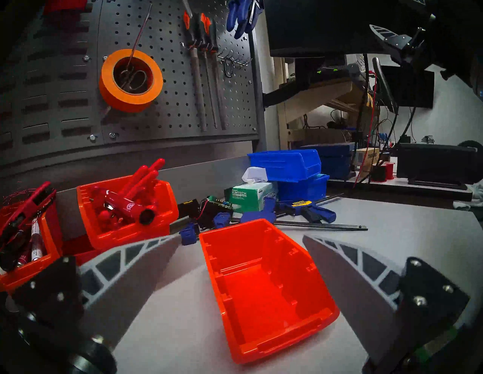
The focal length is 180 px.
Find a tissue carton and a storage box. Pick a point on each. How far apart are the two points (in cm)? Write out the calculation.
Tissue carton: pixel (251, 196), depth ≈ 48.2 cm
Storage box: pixel (263, 293), depth ≈ 23.1 cm
Offset across the image ≈ 11.6 cm
Depth offset = 48.2 − 23.1 = 25.1 cm
Distance = √(offset across the image² + depth offset²) = √(11.6² + 25.1²) = 27.7 cm
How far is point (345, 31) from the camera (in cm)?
32.7
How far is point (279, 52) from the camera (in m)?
0.372
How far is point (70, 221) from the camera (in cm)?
25.1
